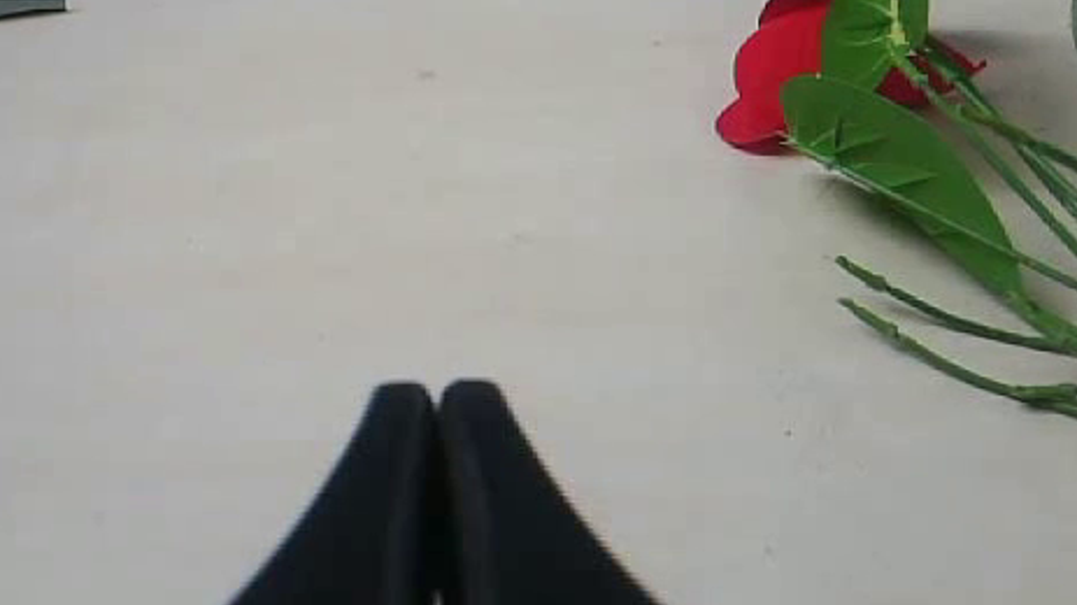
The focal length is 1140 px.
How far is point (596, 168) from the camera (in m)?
0.438
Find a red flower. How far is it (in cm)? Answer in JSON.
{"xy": [780, 52], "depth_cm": 44.0}
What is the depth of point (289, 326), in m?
0.373
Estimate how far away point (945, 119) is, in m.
0.411
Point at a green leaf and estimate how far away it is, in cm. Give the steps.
Location: (852, 129)
Edge pixels: (789, 82), (1011, 244)
Size in pixels = √((1011 - 789)² + (244 - 82)²) = 275 px
True size ≈ 8.7 cm
Depth = focal length × true size / size in pixels = 1140 × 8.7 / 275 = 36.1 cm
